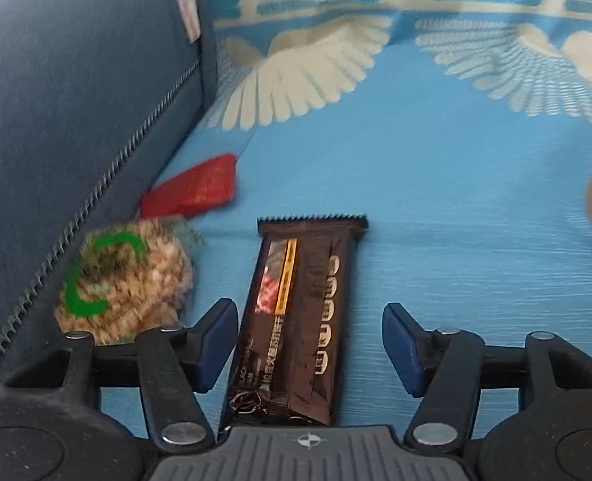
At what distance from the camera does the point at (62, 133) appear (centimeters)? 21
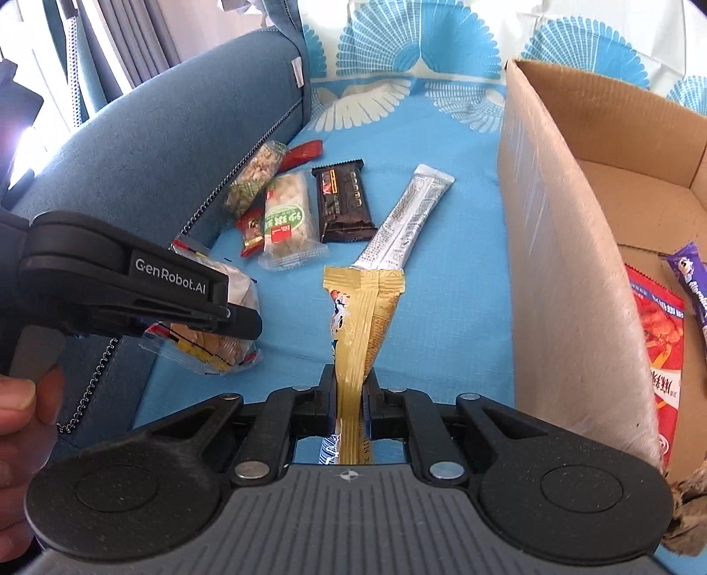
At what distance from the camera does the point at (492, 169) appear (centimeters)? 32
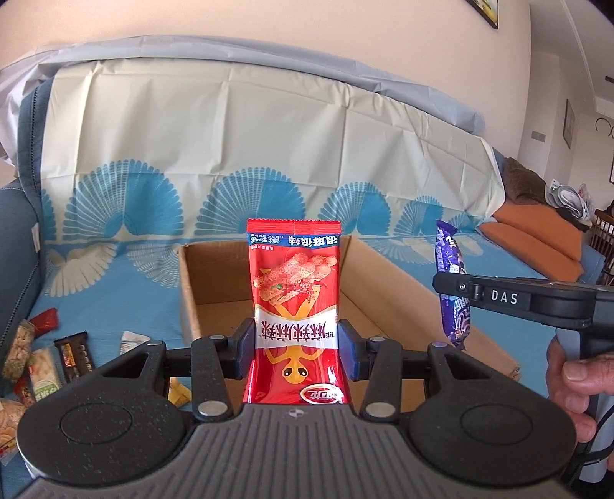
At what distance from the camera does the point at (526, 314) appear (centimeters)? 12
